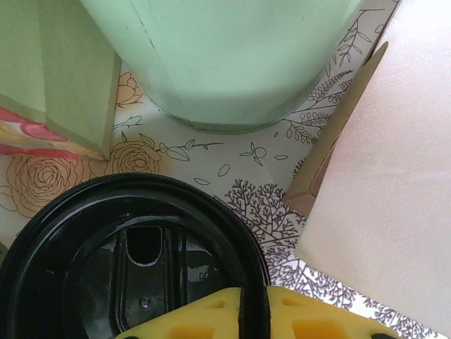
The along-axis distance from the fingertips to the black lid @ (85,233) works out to 1.1 inches.
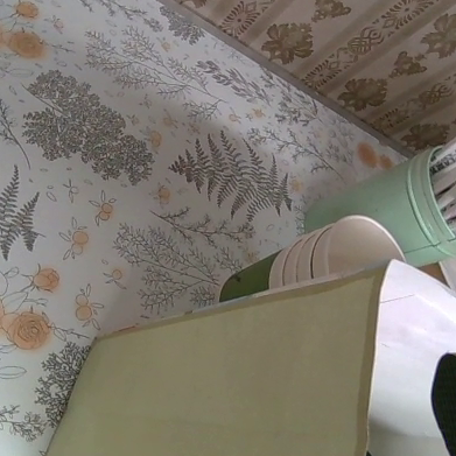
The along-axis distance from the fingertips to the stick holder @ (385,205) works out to 12.8 inches.
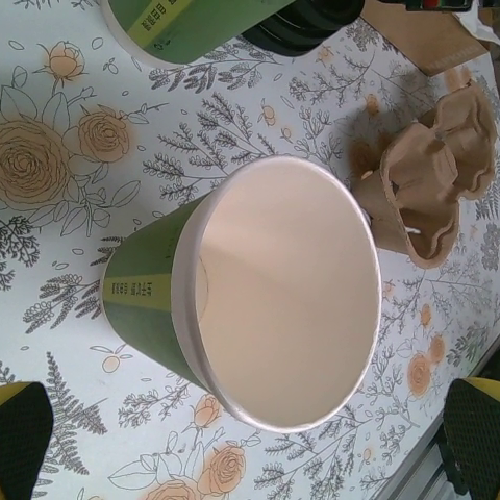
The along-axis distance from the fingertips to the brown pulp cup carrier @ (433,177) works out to 10.4 inches.
